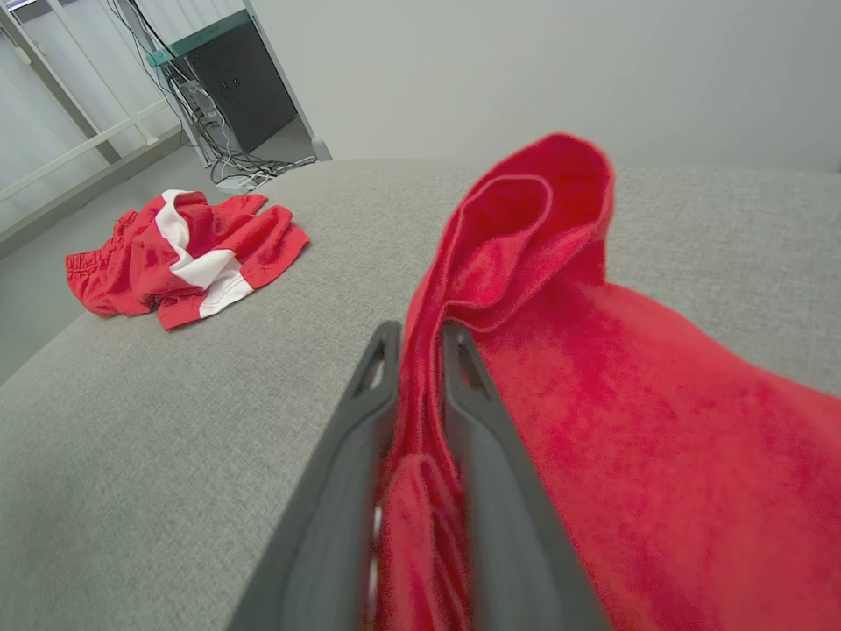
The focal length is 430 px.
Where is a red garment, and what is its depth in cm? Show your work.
Location: (192, 252)
Endpoints: (89, 310), (256, 214)
Size in pixels = √((256 − 89)² + (310 − 214)²) = 193 px
True size ≈ 17.0 cm
Depth = focal length × true size / size in pixels = 430 × 17.0 / 193 = 37.9 cm
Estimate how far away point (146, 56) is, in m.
1.700
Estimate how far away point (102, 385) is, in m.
0.301
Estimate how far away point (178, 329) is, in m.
0.316
